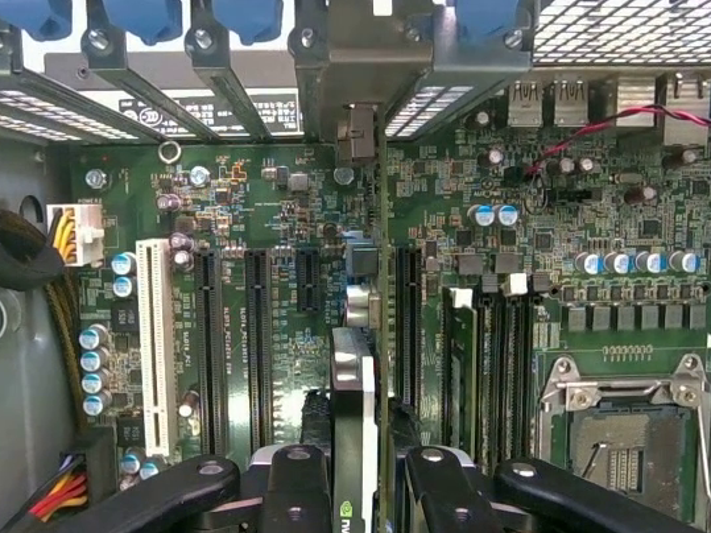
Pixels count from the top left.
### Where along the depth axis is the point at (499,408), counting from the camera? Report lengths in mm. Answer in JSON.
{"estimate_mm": 225}

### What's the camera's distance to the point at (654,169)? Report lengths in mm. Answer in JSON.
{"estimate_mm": 221}

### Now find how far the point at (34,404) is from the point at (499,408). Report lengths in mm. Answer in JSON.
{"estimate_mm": 184}

